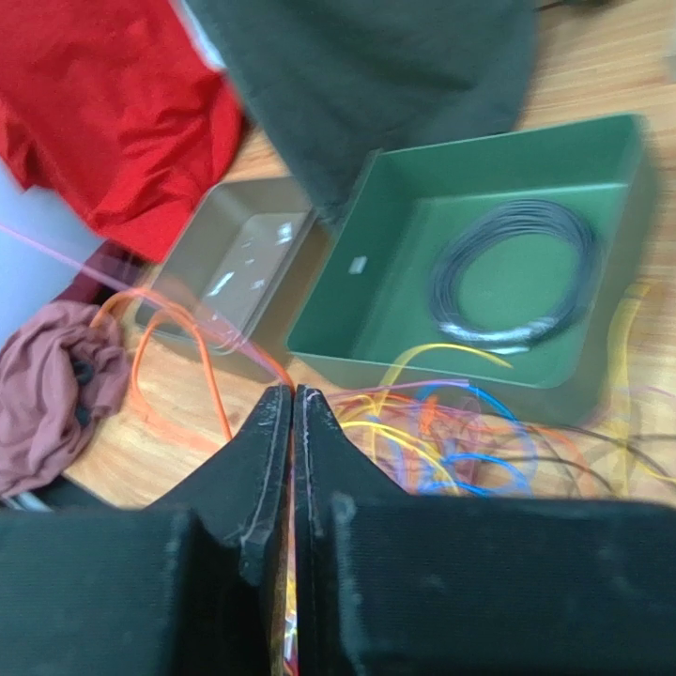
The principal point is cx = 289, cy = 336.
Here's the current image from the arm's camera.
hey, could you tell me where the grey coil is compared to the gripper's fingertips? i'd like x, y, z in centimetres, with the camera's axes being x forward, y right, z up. 28.2, 16.9, 10.2
